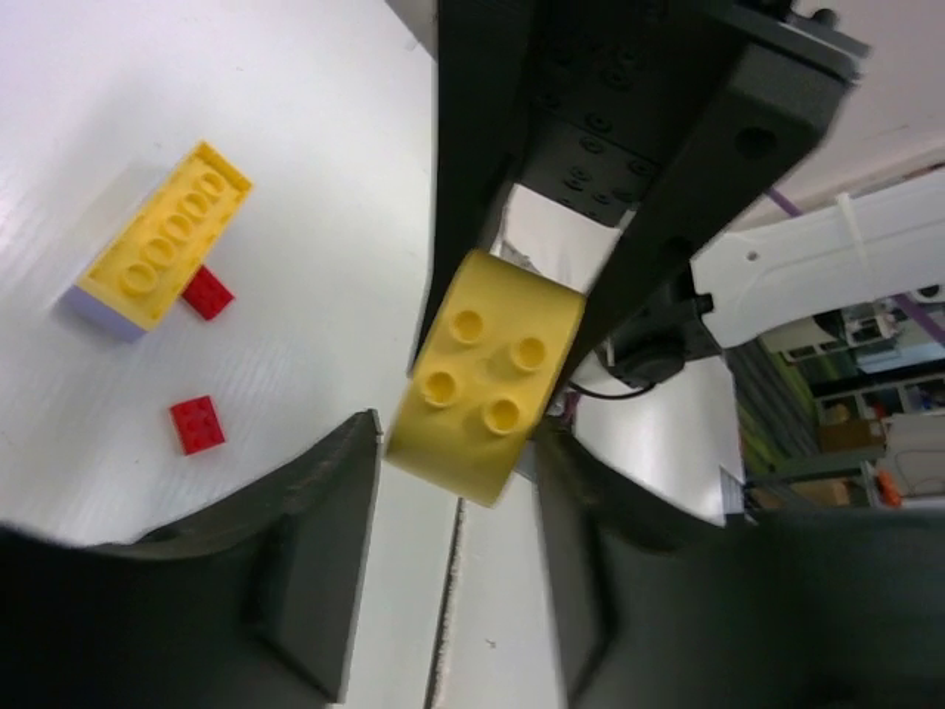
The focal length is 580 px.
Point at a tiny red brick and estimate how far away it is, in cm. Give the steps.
Location: (195, 417)
Opposite edges: (189, 401), (205, 448)
Apparent size = √((205 - 189)² + (448 - 401)²) = 50 px
True size ≈ 2.3 cm
Depth = focal length × true size / apparent size = 580 × 2.3 / 50 = 26.7 cm
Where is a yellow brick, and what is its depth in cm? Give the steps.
Location: (490, 361)
Opposite edges: (437, 483), (529, 272)
Apparent size = √((529 - 437)² + (483 - 272)²) = 230 px
True size ≈ 5.8 cm
Depth = focal length × true size / apparent size = 580 × 5.8 / 230 = 14.6 cm
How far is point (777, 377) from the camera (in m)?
4.750
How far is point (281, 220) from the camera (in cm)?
34.0
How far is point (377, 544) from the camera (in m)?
0.330
